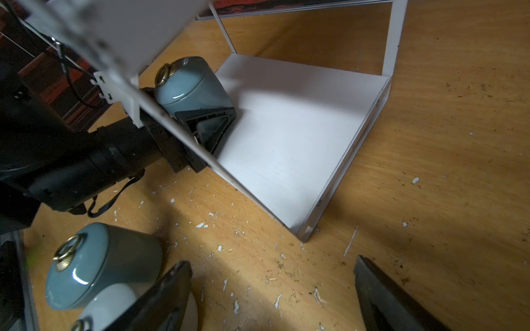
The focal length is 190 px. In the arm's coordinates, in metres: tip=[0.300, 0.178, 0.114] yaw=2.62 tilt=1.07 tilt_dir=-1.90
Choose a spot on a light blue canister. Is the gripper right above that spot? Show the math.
Light blue canister: pixel (189, 83)
Where the gripper would land: (305, 280)
Gap right in the picture ~ -0.095 m
Gap up in the picture ~ 0.175 m
Picture right, in the arm's axes = (cos(yaw), sin(yaw)) = (cos(2.62), sin(2.62)) = (-0.867, 0.498)
Picture up, in the arm's axes = (-sin(yaw), cos(yaw)) = (-0.498, -0.867)
Move = gap right * picture right + gap up * picture up = -0.095 * (-0.867, 0.498) + 0.175 * (-0.498, -0.867) = (-0.005, -0.199) m
Target = tip + move = (0.300, 0.178) + (-0.005, -0.199) = (0.295, -0.021) m
Length of the move = sqrt((-0.005)**2 + (-0.199)**2) = 0.199 m
Lined up (within 0.02 m)? 0.199 >= 0.02, so no
